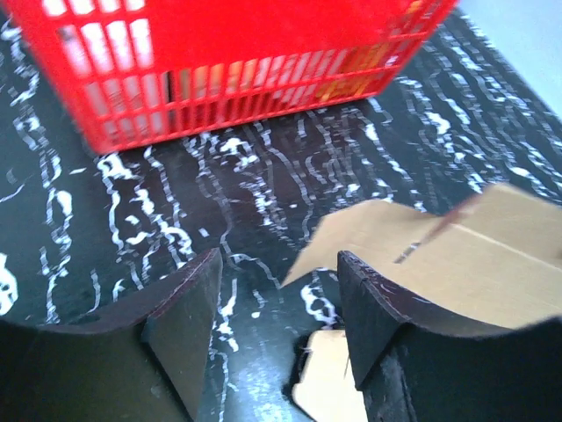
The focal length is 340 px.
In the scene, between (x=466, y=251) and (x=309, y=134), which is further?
(x=309, y=134)

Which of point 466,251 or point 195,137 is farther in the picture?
point 195,137

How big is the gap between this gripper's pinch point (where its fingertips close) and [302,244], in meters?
0.215

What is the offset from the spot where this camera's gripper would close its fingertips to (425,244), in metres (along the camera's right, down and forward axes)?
(0.110, 0.004, 0.107)

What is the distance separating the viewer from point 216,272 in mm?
146

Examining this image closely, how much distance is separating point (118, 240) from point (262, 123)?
0.708 feet

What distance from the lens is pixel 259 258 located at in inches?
13.54

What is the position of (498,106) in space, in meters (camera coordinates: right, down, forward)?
(0.360, -0.179, 0.564)

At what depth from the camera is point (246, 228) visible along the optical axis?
0.355 m

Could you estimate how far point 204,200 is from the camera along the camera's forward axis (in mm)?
358

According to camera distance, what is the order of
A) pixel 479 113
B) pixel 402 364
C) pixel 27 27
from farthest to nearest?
pixel 479 113 → pixel 27 27 → pixel 402 364

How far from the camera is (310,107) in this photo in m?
0.435

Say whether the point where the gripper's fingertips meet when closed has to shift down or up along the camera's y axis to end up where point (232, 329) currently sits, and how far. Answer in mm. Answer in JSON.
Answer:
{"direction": "down", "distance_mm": 84}

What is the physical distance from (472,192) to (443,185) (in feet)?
0.148

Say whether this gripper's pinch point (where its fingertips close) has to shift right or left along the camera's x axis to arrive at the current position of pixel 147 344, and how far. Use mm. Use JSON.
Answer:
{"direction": "left", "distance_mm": 27}

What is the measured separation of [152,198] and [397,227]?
9.33 inches

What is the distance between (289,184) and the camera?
0.393 m

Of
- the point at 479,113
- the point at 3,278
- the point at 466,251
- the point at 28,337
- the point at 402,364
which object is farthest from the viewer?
the point at 479,113

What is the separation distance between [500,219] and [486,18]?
68.4cm

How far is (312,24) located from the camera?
298 mm

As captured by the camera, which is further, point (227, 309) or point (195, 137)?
point (195, 137)

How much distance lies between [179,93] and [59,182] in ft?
0.484

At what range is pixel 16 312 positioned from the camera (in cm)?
27.3

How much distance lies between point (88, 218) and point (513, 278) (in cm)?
36.7

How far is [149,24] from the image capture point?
0.233 meters

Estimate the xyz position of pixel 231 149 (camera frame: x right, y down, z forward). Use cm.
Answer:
(-5.9, -7.5, 39.6)

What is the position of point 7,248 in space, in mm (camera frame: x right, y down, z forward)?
(-238, 30, 292)
